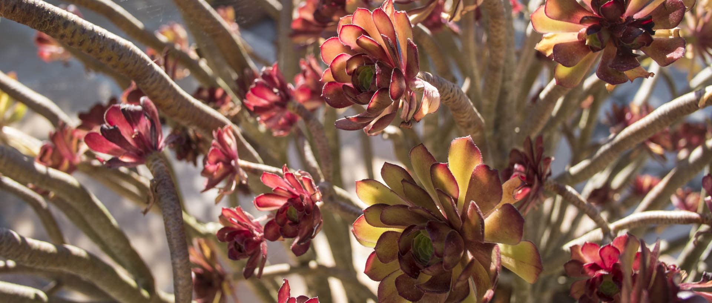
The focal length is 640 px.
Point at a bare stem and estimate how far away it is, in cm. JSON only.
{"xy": [315, 137], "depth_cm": 61.5}
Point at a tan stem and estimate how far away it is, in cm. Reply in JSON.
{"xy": [459, 107], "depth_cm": 51.3}
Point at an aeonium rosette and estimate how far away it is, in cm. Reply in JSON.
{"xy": [291, 207], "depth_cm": 51.8}
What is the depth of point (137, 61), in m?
0.54
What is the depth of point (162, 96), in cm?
56.6
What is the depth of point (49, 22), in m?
0.48
